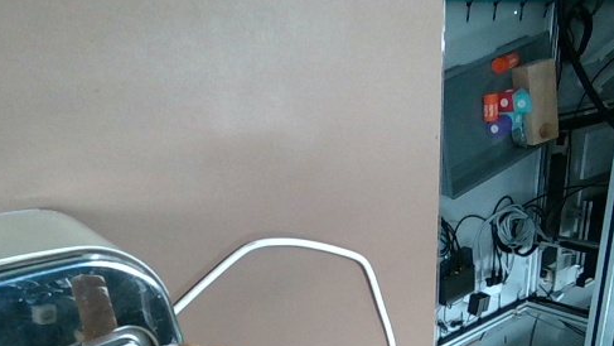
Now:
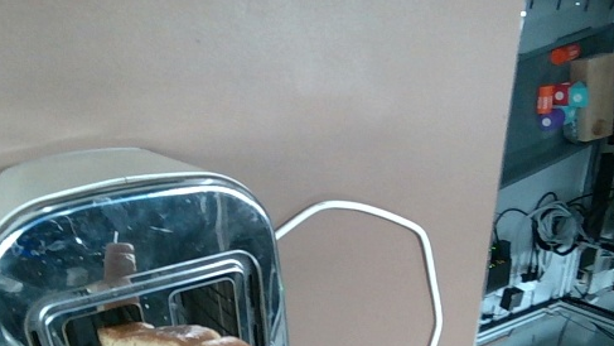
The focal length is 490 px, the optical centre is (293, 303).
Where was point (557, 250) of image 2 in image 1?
[519, 252]
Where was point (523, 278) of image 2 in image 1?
[488, 282]
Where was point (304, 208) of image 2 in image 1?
[233, 251]
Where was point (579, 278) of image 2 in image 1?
[543, 276]
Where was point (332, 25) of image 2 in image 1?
[243, 63]
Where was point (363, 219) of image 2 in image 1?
[298, 252]
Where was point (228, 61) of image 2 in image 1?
[133, 108]
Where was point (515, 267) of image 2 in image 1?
[478, 272]
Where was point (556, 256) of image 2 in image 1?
[518, 258]
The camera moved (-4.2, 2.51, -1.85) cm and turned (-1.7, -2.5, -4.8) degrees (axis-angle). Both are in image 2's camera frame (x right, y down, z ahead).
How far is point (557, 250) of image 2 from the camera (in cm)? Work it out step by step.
Same point in image 1: (519, 252)
Lens distortion: small
Corrected for the turn = (519, 252) rotated by (1.7, 2.5, 4.8) degrees = (550, 257)
Shift in x = 550 − 557 = -7 px, too small to triangulate
Estimated depth ≈ 186.9 cm
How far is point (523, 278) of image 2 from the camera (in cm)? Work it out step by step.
Same point in image 1: (488, 282)
Lens distortion: small
Corrected for the turn = (488, 282) rotated by (1.7, 2.5, 4.8) degrees = (515, 285)
Shift in x = 515 − 523 = -8 px, too small to triangulate
Estimated depth ≈ 183.7 cm
